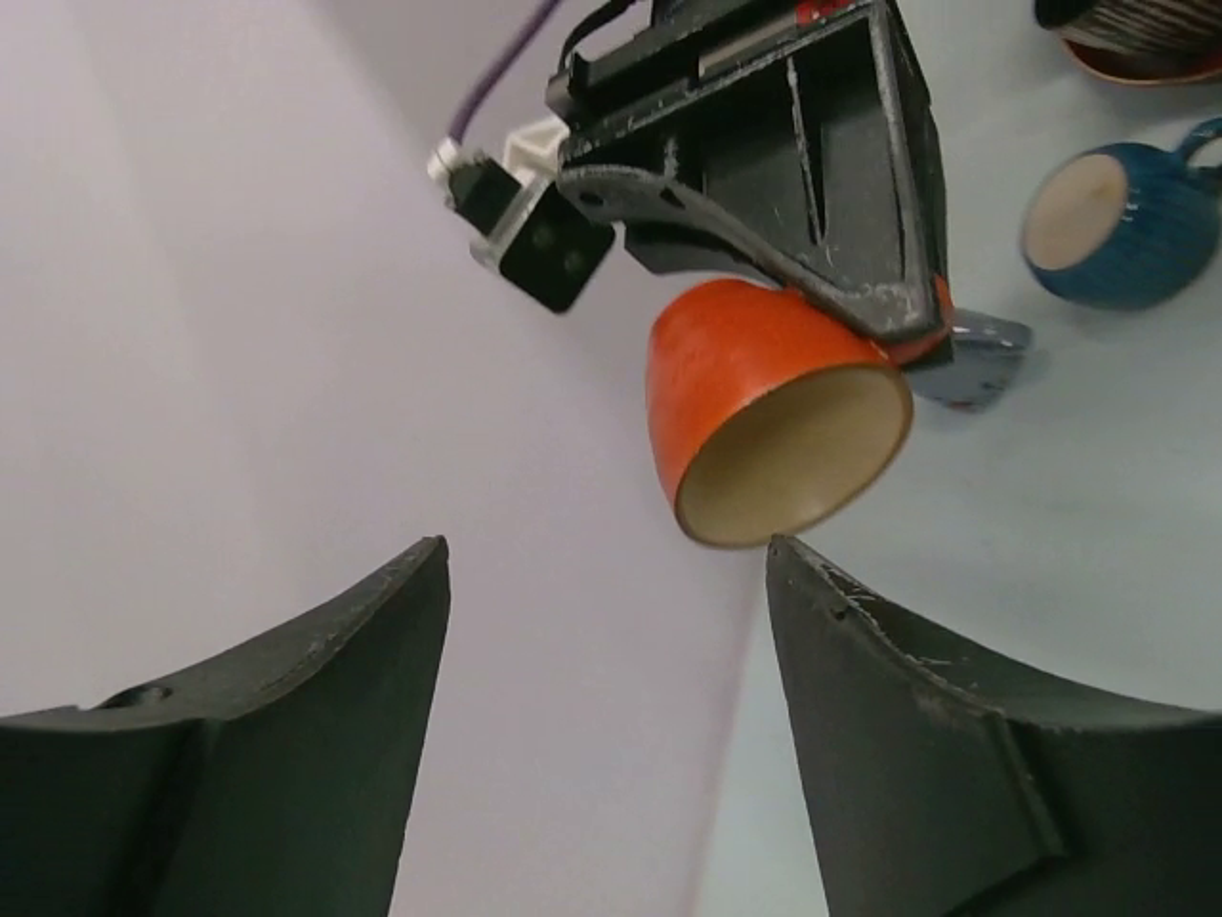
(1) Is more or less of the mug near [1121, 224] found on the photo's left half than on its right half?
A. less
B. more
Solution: A. less
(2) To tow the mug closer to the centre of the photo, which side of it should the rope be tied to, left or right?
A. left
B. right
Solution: A. left
